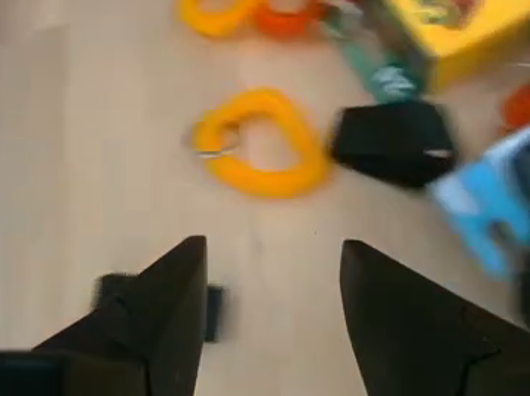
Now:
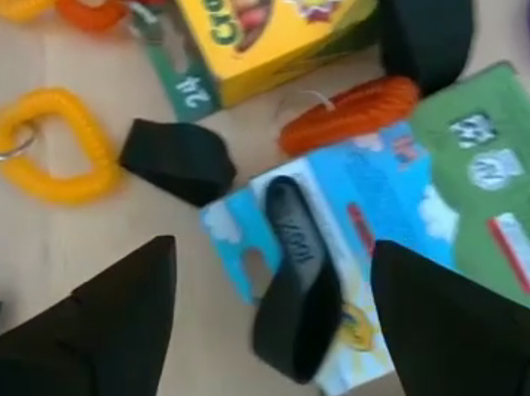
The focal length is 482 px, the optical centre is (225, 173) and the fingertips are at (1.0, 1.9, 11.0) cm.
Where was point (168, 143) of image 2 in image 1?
[387, 122]
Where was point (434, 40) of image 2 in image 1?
out of view
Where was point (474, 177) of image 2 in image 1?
out of view
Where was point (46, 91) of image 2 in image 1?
[253, 91]
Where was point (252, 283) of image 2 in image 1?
[504, 258]
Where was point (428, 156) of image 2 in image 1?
out of view
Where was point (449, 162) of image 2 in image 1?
out of view
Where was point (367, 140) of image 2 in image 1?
out of view
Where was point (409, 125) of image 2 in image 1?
out of view
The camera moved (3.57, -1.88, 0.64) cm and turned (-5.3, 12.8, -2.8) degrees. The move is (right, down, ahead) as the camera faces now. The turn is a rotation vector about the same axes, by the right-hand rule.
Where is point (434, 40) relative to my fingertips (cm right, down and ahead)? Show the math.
Match in image 1: out of view, so can't triangulate
Estimated depth ≈ 14.9 cm
Right of the camera = (x - centre x) · depth / focal length = (434 - 225) · 14.9 / 482 = 6.5 cm
Down from the camera = (y - centre y) · depth / focal length = (40 - 173) · 14.9 / 482 = -4.1 cm
From the fingertips = (right, down, depth) - fingertips = (6.5, -4.1, 14.9) - (1.0, 1.9, 11.0) = (5.5, -6.0, 3.9) cm
If I closed now, would that point be between the fingertips? no
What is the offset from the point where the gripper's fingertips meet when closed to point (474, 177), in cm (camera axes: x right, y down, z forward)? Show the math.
Match in image 1: out of view, so can't triangulate
Estimated depth ≈ 13.8 cm
Right of the camera = (x - centre x) · depth / focal length = (474 - 225) · 13.8 / 482 = 7.1 cm
Down from the camera = (y - centre y) · depth / focal length = (177 - 173) · 13.8 / 482 = 0.1 cm
From the fingertips = (right, down, depth) - fingertips = (7.1, 0.1, 13.8) - (1.0, 1.9, 11.0) = (6.1, -1.8, 2.8) cm
If I closed now, would that point be between the fingertips? no
